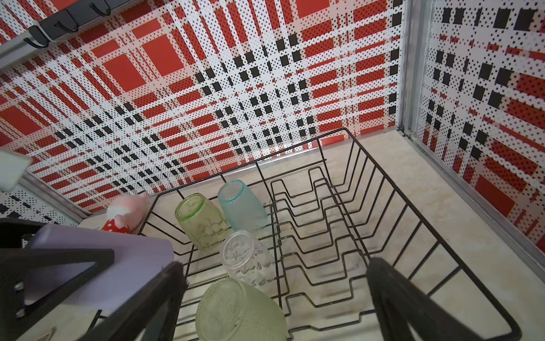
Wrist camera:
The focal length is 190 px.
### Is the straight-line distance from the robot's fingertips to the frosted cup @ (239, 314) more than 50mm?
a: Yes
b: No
a

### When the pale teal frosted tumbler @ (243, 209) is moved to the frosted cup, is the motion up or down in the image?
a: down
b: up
a

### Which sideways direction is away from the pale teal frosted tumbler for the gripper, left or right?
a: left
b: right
b

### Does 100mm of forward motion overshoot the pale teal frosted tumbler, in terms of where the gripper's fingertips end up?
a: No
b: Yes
a

